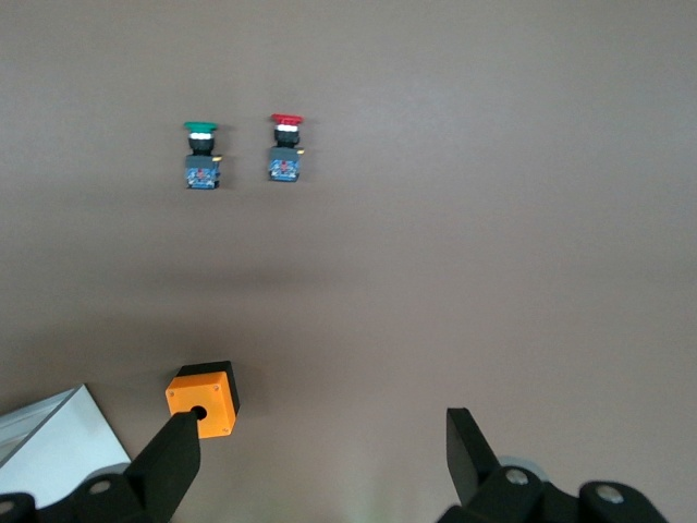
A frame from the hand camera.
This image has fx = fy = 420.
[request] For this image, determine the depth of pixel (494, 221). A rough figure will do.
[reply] About 564mm.
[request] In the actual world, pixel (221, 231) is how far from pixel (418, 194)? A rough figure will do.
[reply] They're about 262mm apart.
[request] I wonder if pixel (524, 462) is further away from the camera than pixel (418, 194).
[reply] yes
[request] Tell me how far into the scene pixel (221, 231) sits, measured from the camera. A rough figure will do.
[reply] Maybe 551mm.
